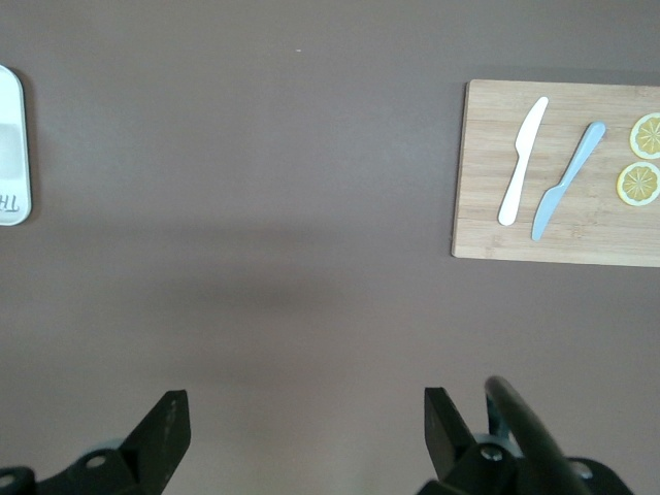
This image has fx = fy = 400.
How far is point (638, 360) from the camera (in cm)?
58.5
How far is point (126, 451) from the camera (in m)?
0.11
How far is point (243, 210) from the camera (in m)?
0.57
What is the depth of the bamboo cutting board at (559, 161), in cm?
53.8
